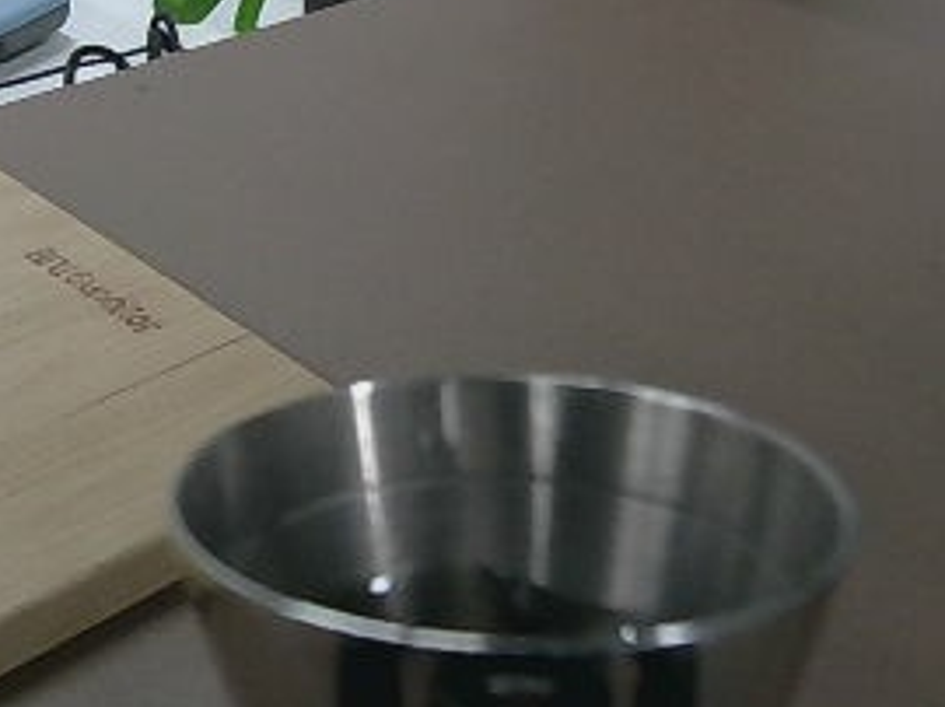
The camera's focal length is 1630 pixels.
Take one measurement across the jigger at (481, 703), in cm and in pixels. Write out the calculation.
Real size ≈ 3.7 cm
Edge pixels: (232, 703), (785, 703)
Size in pixels = 785 - 232 = 553 px
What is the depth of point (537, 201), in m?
0.628
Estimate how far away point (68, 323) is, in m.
0.514
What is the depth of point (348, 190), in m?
0.634
